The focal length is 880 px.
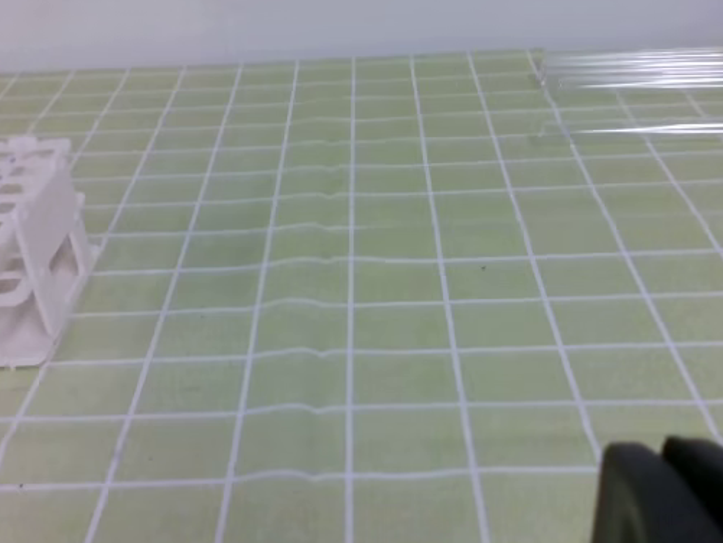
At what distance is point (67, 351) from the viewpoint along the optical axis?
40.2 centimetres

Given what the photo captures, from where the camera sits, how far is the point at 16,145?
1.466 ft

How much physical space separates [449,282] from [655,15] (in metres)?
0.421

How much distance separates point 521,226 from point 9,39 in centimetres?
49.7

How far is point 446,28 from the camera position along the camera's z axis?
0.751m

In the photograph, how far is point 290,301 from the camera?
1.421ft

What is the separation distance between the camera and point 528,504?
31.3cm

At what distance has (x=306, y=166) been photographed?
571 millimetres

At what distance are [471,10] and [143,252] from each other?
1.289ft

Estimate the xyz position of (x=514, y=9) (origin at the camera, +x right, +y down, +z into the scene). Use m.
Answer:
(0.125, -0.214, 0.745)

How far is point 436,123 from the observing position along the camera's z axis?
24.53 inches

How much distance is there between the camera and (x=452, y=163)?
566mm

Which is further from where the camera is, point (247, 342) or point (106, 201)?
point (106, 201)

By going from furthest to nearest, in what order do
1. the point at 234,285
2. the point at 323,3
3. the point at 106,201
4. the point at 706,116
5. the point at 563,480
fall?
the point at 323,3, the point at 706,116, the point at 106,201, the point at 234,285, the point at 563,480

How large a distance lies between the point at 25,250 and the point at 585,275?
0.875 ft

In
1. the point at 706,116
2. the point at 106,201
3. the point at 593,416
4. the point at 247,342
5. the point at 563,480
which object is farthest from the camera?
the point at 706,116

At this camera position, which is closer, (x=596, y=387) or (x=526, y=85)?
(x=596, y=387)

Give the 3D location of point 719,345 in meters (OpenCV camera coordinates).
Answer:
(0.156, 0.033, 0.392)

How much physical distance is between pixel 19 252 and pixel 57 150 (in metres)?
0.072

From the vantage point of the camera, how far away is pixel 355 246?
479 mm

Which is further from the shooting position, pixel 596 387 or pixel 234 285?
pixel 234 285

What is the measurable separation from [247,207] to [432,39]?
0.305 meters

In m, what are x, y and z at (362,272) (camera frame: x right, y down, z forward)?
(0.001, 0.000, 0.456)
